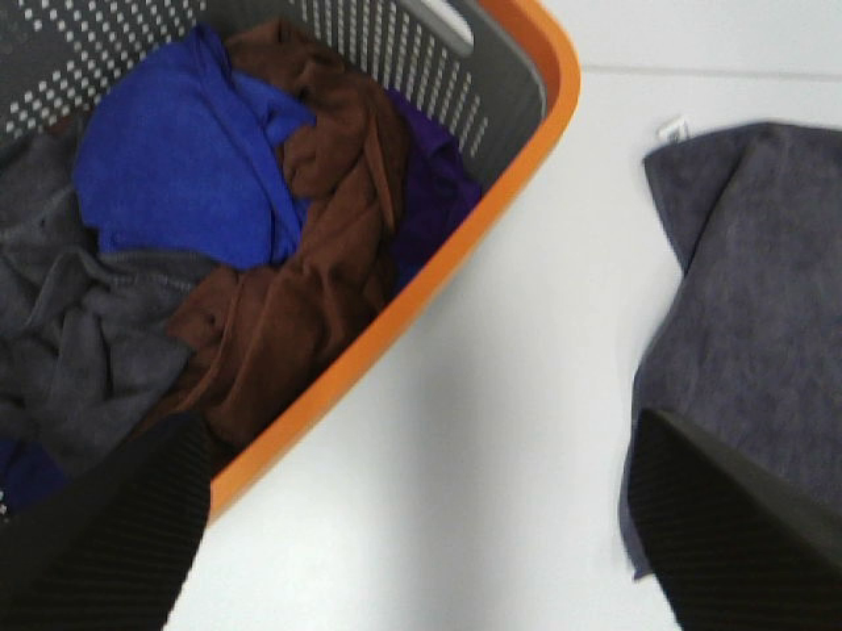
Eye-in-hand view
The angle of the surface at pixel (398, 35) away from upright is 1 degree.
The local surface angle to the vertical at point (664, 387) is 81 degrees.
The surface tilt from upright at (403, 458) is 90 degrees.
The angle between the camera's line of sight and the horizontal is 77 degrees.
